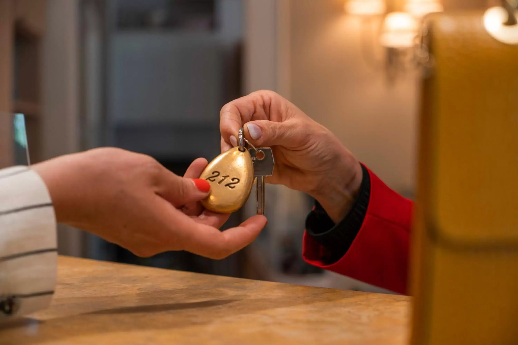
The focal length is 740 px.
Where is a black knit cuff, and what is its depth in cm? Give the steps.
Position in the image: (342, 229)
Opposite edges: (322, 244), (370, 177)
Span in the image = sqrt((370 - 322)^2 + (244 - 177)^2) = 82 px
Actual span: about 7.7 cm
Distance from the camera = focal length * actual span / span in the image = 740 * 7.7 / 82 = 69.5 cm
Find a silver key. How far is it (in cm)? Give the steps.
Position in the image: (261, 172)
Opposite edges: (260, 214), (262, 147)
Span in the image = sqrt((262 - 260)^2 + (214 - 147)^2) = 67 px
Actual span: about 5.8 cm
Distance from the camera = focal length * actual span / span in the image = 740 * 5.8 / 67 = 64.1 cm
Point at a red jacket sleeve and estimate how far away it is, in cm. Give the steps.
Position in the image: (374, 242)
Opposite edges: (349, 275), (407, 199)
Span in the image = sqrt((407 - 349)^2 + (275 - 199)^2) = 96 px
Actual span: about 9.0 cm
Distance from the camera = focal length * actual span / span in the image = 740 * 9.0 / 96 = 69.4 cm
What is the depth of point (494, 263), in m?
0.432
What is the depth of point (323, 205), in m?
0.716
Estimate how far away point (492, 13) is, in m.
0.438
